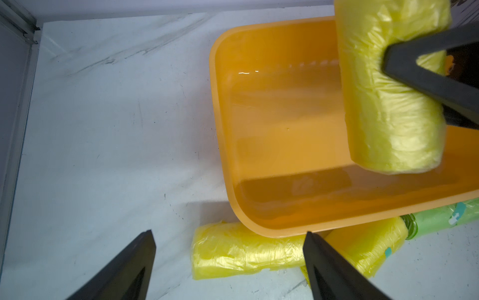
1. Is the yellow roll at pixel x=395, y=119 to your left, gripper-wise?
No.
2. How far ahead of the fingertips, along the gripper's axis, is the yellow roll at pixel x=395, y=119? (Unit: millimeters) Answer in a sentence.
The fingertips would draw level with the yellow roll at pixel x=395, y=119 after a forward move of 51 millimeters.
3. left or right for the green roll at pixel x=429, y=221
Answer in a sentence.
From the hand's current position, the green roll at pixel x=429, y=221 is to the right.
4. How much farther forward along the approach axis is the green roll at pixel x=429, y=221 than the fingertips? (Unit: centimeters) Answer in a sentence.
The approach-axis offset between the TCP and the green roll at pixel x=429, y=221 is 7.7 centimeters.
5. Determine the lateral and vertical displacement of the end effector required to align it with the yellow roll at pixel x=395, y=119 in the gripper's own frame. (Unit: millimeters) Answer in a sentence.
To line the gripper up with the yellow roll at pixel x=395, y=119 in its own frame, it should move 111 millimeters right and 52 millimeters up.
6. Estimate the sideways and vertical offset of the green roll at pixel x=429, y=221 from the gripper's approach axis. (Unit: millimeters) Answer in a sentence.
Aligning the claw with the green roll at pixel x=429, y=221 in the tool frame takes 228 millimeters right and 73 millimeters down.
